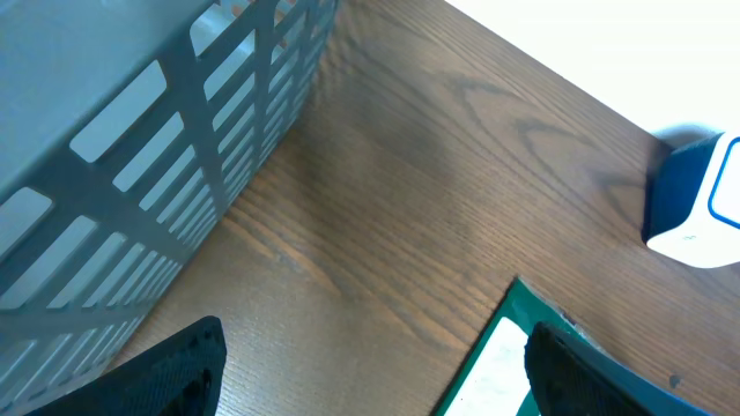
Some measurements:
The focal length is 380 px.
Query: How far forward until the jaws are level with the green packet? Round it. Spell it out.
Result: fifteen centimetres
Query: What planar nudge makes the fingers point straight at the green packet? Round it. Spell it out.
Result: ten centimetres to the right and twenty-one centimetres down
